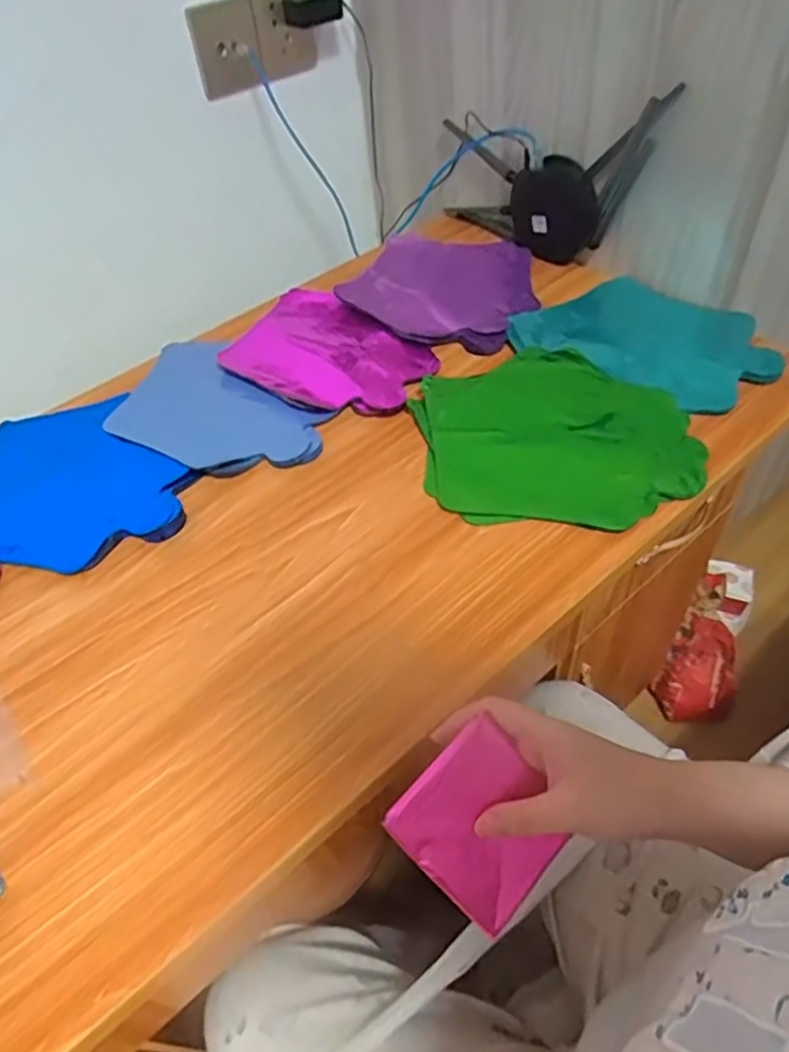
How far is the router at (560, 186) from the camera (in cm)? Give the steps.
Edge pixels: (443, 123), (685, 87)
Real size ~ 28.6 cm
Size in pixels = sqrt((685 - 443)**2 + (123 - 87)**2) = 245 px
Focal length ~ 660 px
Distance from the camera = focal length * real size / size in pixels = 660 * 28.6 / 245 = 77.0 cm
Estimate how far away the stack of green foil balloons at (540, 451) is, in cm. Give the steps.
Edge pixels: (420, 431), (703, 444)
Real size ~ 26.3 cm
Size in pixels = sqrt((703 - 420)**2 + (444 - 431)**2) = 283 px
Distance from the camera = focal length * real size / size in pixels = 660 * 26.3 / 283 = 61.3 cm
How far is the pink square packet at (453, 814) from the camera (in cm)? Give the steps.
Edge pixels: (428, 766), (539, 879)
Real size ~ 9.8 cm
Size in pixels = sqrt((539 - 428)**2 + (879 - 766)**2) = 158 px
Distance from the camera = focal length * real size / size in pixels = 660 * 9.8 / 158 = 40.9 cm
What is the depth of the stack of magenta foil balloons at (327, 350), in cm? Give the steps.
Edge pixels: (218, 358), (438, 369)
Real size ~ 24.1 cm
Size in pixels = sqrt((438 - 218)**2 + (369 - 358)**2) = 220 px
Distance from the camera = focal length * real size / size in pixels = 660 * 24.1 / 220 = 72.3 cm
